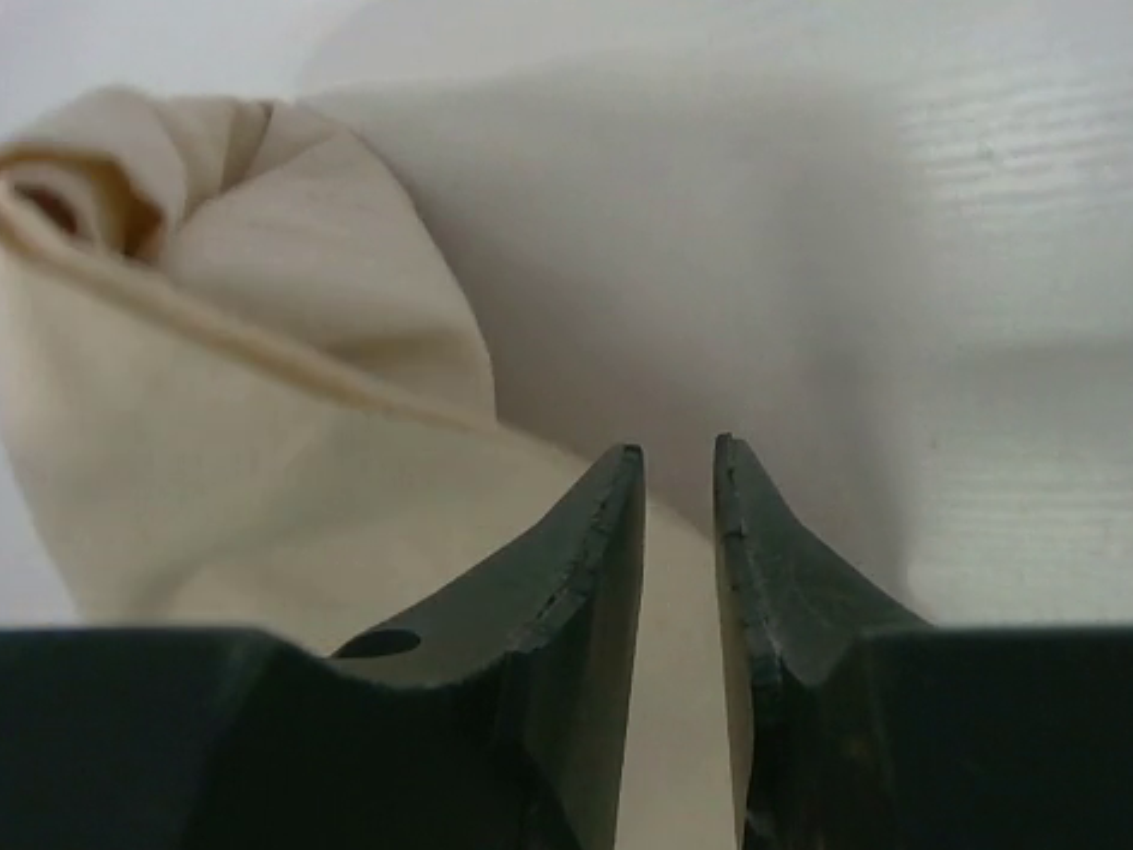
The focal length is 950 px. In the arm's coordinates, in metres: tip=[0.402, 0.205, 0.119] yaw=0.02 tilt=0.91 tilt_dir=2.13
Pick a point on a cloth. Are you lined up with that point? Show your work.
Cloth: pixel (255, 435)
Going straight down, the gripper lands at: (891, 381)
Error right in the picture ~ -0.048 m
Error up in the picture ~ 0.006 m (measured parallel to the ground, though from here the point appears below the landing spot)
Picture right, in the arm's axes = (cos(yaw), sin(yaw)) = (cos(0.02), sin(0.02)) = (1.000, 0.020)
Picture up, in the arm's axes = (-sin(yaw), cos(yaw)) = (-0.020, 1.000)
Move = error right * picture right + error up * picture up = -0.048 * (1.000, 0.020) + 0.006 * (-0.020, 1.000) = (-0.048, 0.005) m
Target = tip + move = (0.402, 0.205) + (-0.048, 0.005) = (0.354, 0.210) m
Length of the move = sqrt((-0.048)**2 + 0.005**2) = 0.048 m
Lined up (within 0.02 m)? 0.048 >= 0.02, so no
